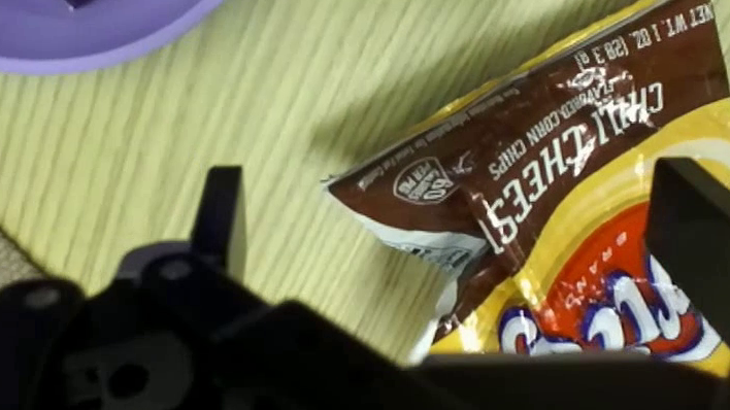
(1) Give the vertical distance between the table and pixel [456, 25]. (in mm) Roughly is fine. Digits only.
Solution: 0
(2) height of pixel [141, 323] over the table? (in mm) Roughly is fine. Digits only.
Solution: 122
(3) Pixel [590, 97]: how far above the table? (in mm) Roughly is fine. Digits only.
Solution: 23
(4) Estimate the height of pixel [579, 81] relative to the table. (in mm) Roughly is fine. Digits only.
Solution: 21
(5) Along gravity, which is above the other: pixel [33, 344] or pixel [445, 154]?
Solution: pixel [33, 344]
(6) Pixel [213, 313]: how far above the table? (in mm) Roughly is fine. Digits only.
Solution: 126
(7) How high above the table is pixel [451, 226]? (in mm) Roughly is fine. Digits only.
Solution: 30
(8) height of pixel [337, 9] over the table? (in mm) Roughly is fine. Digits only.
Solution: 0
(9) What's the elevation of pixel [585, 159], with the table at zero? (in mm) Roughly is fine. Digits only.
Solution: 30
